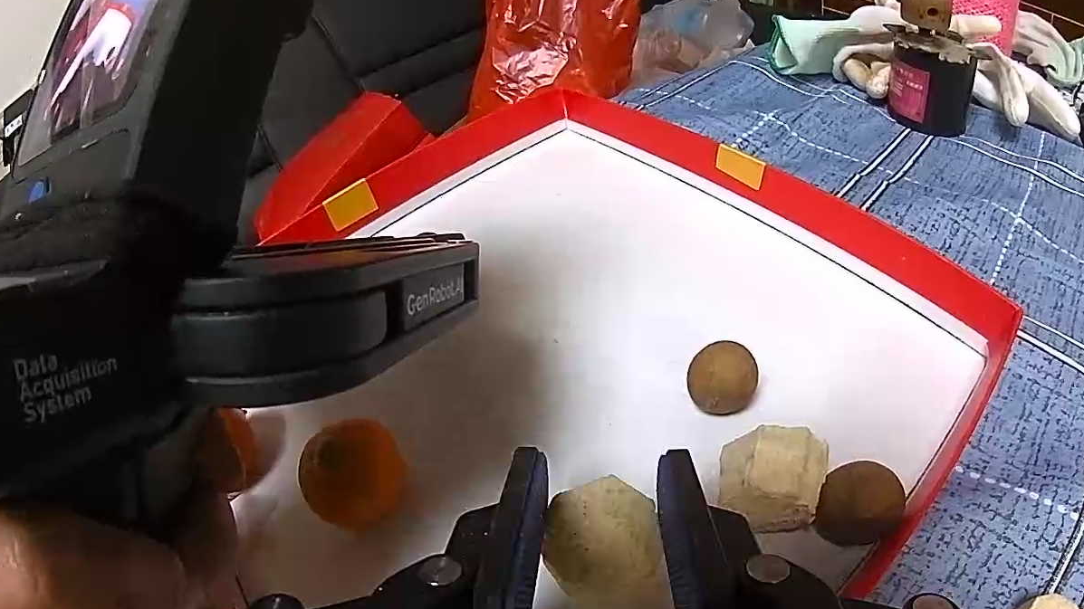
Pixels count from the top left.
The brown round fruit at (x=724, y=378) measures 0.022m across.
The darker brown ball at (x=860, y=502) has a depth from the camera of 0.127m.
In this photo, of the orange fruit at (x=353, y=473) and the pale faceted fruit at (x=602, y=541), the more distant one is the orange fruit.
